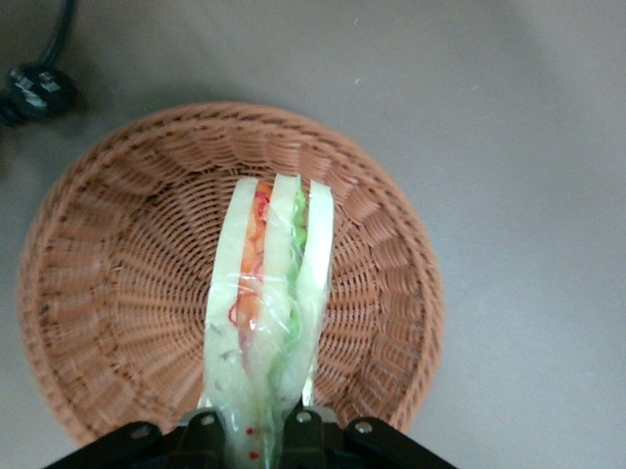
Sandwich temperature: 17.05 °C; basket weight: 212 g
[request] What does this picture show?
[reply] A wrapped white-bread sandwich is at a robot gripper's fingers, over a round woven basket on a grey surface.
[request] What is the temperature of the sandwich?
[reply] 17.05 °C
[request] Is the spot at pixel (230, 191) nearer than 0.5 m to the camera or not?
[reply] Yes
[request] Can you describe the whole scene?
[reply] A round brown wicker basket sits on a plain grey surface, seen from above. A sandwich in clear wrapping, with white bread and reddish and green fillings, is over the basket at the black gripper fingers along the bottom edge. Part of a black cable with a dark rounded piece shows in the top left corner.
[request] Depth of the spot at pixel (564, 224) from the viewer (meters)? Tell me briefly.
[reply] 0.302 m from the camera.
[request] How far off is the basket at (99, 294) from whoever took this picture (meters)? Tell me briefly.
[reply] 0.293 m from the camera.
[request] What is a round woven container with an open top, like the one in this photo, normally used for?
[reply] Holding or serving items such as food
